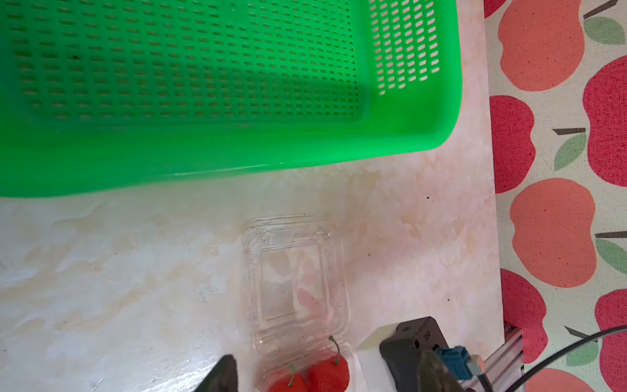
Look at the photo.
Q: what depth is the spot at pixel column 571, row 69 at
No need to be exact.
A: 48 cm
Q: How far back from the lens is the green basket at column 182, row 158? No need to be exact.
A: 14 cm
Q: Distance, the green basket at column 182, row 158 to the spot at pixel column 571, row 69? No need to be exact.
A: 63 cm
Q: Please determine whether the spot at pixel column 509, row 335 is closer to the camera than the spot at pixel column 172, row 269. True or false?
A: False
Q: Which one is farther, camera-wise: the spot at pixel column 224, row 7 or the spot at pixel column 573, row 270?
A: The spot at pixel column 573, row 270
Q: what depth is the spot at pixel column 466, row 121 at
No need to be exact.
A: 47 cm
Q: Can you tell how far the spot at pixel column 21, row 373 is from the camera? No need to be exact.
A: 17 cm
